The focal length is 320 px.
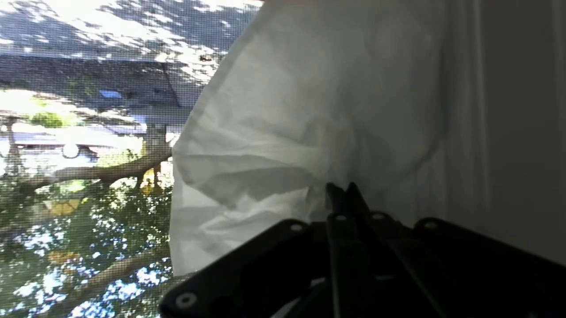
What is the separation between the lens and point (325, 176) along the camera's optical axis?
171 mm

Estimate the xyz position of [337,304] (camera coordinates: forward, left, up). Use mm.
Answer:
(74, -12, -33)

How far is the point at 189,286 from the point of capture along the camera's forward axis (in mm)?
90

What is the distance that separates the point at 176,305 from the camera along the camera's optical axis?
8.3cm

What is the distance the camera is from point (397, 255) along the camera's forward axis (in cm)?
9.7

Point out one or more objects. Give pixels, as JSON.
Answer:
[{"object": "tissue", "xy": [269, 132]}]

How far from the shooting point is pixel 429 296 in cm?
7.9

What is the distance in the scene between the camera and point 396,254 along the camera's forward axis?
0.097 m

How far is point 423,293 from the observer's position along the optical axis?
82mm

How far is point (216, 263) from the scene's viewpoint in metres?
0.100

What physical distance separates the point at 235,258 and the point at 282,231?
21 millimetres

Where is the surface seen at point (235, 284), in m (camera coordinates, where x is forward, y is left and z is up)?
(0.091, 0.014, -0.035)
